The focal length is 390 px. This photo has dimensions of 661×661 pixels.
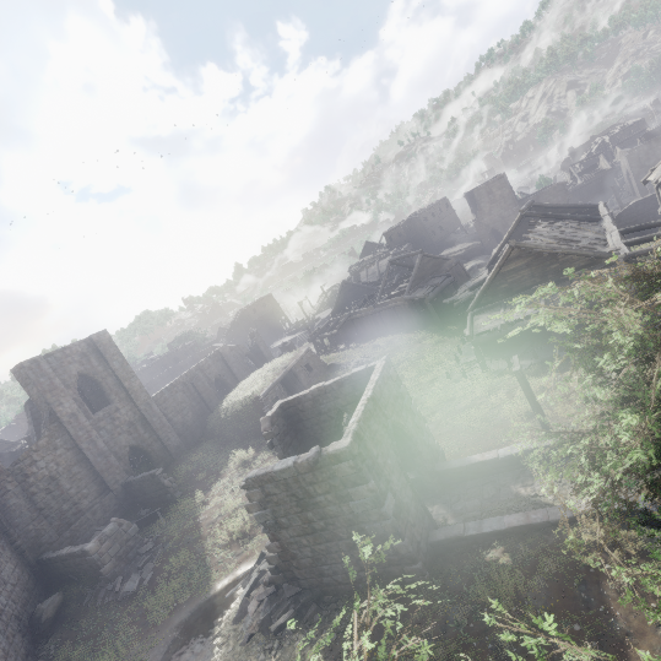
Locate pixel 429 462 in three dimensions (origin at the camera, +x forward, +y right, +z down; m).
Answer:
(14.98, 3.78, 5.01)

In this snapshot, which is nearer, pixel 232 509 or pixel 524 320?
pixel 232 509

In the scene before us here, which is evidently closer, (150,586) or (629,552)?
(629,552)

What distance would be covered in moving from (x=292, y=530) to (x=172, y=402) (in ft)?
71.7

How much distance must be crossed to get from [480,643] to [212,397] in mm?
29058

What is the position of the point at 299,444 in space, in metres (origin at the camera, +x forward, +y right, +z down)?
(18.13, -1.38, 5.20)

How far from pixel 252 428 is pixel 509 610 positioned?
21.1 meters

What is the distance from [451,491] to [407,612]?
5.08 m

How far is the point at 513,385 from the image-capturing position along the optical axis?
2167cm

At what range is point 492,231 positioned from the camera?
2314 inches

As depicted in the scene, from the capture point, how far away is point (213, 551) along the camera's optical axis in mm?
18990

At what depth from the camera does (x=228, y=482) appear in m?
24.3

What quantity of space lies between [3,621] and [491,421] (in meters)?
22.2

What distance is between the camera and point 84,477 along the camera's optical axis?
24.4 metres

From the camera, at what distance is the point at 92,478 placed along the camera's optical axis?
24.7 meters

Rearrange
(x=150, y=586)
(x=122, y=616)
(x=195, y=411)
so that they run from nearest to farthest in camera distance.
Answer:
(x=122, y=616), (x=150, y=586), (x=195, y=411)

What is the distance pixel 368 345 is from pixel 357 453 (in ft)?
95.6

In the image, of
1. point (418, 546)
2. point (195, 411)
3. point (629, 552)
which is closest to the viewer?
point (629, 552)

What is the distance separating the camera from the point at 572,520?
10.6 meters

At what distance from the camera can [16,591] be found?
18.2 metres

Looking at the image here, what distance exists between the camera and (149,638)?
15.3 meters

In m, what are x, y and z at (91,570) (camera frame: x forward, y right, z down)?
(18.90, -11.16, 11.22)

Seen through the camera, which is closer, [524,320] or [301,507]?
[301,507]
